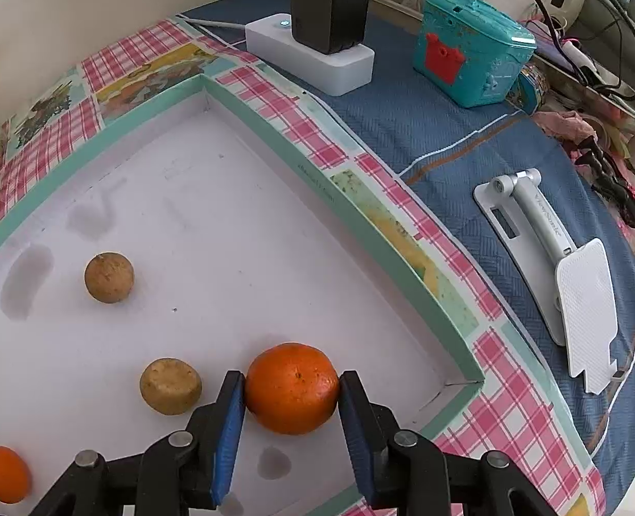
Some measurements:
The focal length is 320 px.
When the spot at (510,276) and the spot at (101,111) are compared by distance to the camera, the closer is the spot at (510,276).
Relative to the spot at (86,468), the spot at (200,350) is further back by 3 inches.
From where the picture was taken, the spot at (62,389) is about 5 inches away.
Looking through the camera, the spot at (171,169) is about 7 inches away.
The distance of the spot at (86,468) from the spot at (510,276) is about 8 inches.
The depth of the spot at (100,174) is 7 inches.
